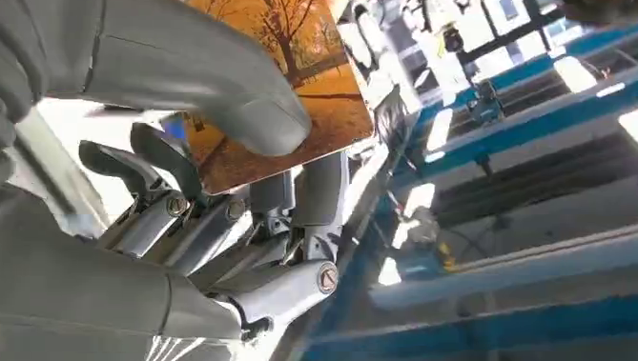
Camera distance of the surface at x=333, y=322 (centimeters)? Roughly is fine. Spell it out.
Two hundred fifty-eight centimetres
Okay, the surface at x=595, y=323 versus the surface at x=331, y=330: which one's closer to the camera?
The surface at x=595, y=323
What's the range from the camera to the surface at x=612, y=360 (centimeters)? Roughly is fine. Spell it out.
One hundred seventy-six centimetres
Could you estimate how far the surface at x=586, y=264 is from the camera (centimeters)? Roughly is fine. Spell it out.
Two hundred five centimetres
